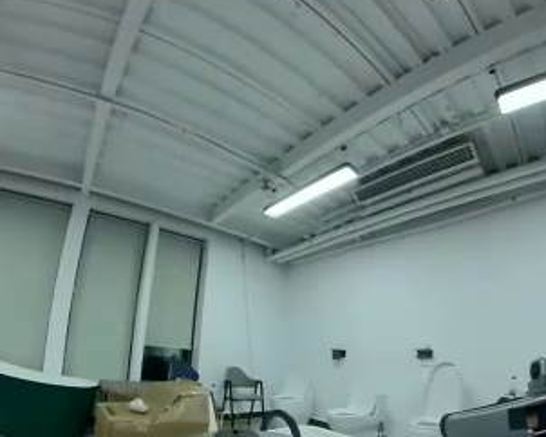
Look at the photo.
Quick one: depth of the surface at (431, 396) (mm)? About 2110mm.
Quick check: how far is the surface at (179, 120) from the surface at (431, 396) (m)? About 3.477m.
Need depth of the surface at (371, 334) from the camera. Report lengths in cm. About 312.0cm.
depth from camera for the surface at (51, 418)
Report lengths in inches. About 57.1in.
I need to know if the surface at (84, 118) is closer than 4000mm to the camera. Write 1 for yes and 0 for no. 1
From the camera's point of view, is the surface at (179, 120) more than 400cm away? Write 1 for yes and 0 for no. 0
